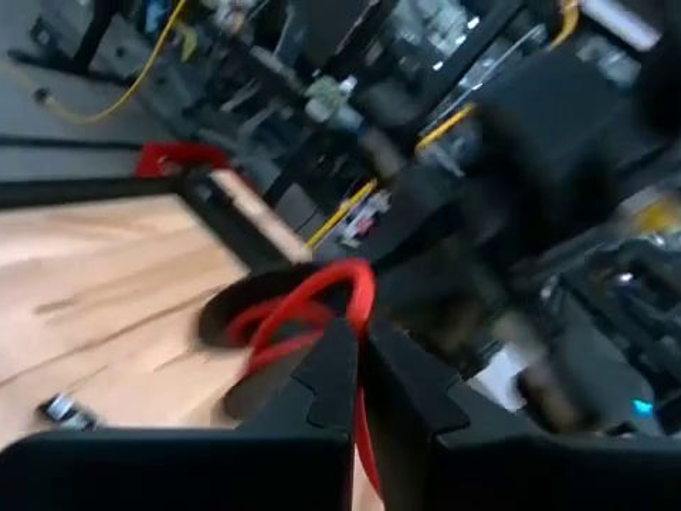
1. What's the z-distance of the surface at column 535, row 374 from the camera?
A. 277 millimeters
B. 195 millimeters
B.
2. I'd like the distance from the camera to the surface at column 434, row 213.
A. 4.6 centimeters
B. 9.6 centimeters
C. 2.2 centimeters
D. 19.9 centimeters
D.
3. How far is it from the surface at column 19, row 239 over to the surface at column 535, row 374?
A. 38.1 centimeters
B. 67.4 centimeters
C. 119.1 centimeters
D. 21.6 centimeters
A.
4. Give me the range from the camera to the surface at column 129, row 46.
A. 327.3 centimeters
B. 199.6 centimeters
A.
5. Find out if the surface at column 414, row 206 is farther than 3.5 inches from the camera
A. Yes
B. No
A.
